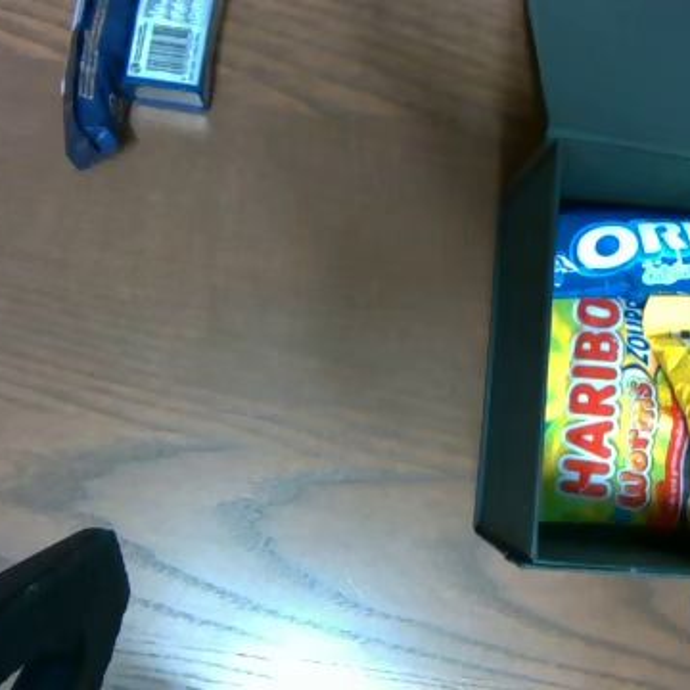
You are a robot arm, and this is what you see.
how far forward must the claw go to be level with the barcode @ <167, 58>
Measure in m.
Projected onto the approach axis, the distance from the fingertips to the barcode @ <167, 58> comes to 0.270 m.
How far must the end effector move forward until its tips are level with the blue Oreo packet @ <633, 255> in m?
The approach-axis offset between the TCP and the blue Oreo packet @ <633, 255> is 0.220 m.
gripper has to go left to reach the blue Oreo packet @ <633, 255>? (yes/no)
No.
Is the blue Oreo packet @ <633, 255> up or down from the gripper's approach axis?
For pointing at the blue Oreo packet @ <633, 255>, the required vertical shift in the gripper's own frame is down.
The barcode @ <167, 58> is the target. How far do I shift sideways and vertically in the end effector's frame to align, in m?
To center the barcode @ <167, 58> on the tool axis, the gripper moves 0.119 m left and 0.065 m up.
